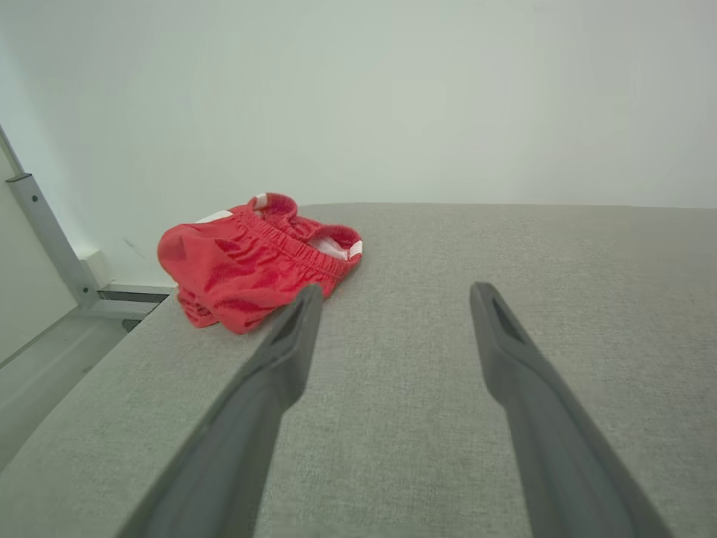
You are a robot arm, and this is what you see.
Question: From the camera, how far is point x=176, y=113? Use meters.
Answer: 0.729 m.

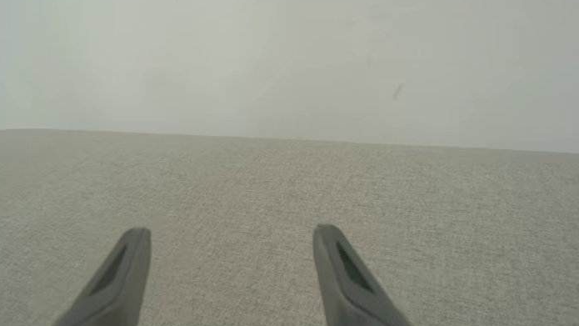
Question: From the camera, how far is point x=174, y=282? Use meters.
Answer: 0.186 m.

